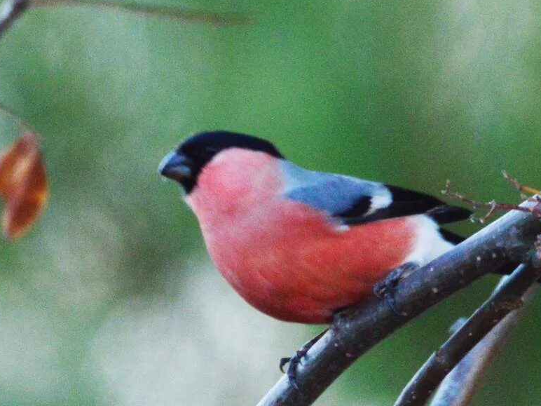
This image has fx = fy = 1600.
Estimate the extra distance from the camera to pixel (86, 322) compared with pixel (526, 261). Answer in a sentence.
Pixel (86, 322) is farther by 0.26 m.

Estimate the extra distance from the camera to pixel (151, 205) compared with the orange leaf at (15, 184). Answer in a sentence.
Pixel (151, 205) is farther by 0.12 m.

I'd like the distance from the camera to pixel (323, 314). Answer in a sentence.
The depth is 0.51 m.

